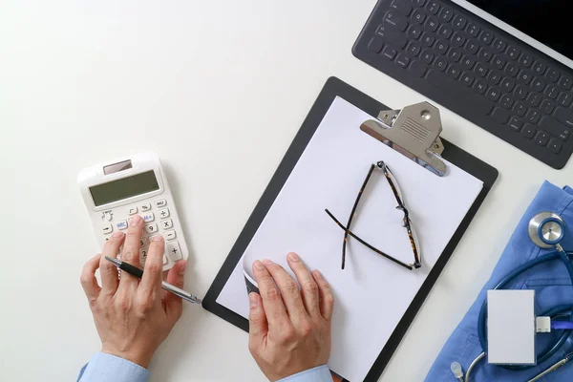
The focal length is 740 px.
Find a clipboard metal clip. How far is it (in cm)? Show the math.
Location: (412, 134)
Edge pixels: (378, 115), (442, 152)
Size in the image = √((442 - 378)² + (152 - 115)²) = 74 px
Actual size ≈ 9.1 cm
Distance from the camera = focal length × actual size / size in the image = 740 × 9.1 / 74 = 91.0 cm
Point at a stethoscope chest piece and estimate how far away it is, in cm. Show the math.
Location: (546, 229)
Edge pixels: (531, 240), (562, 219)
Size in the image = √((562 - 531)² + (240 - 219)²) = 37 px
Actual size ≈ 4.6 cm
Distance from the camera = focal length × actual size / size in the image = 740 × 4.6 / 37 = 92.0 cm
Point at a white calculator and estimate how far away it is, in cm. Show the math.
Location: (132, 200)
Edge pixels: (93, 166), (187, 253)
Size in the image = √((187 - 93)² + (253 - 166)²) = 128 px
Actual size ≈ 15.7 cm
Distance from the camera = focal length × actual size / size in the image = 740 × 15.7 / 128 = 90.8 cm
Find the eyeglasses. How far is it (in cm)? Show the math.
Location: (399, 206)
Edge pixels: (371, 166), (398, 265)
Size in the image = √((398 - 371)² + (265 - 166)²) = 103 px
Actual size ≈ 12.6 cm
Distance from the camera = focal length × actual size / size in the image = 740 × 12.6 / 103 = 90.5 cm
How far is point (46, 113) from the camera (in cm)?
91.9
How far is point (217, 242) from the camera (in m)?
0.931
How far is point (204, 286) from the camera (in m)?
0.933
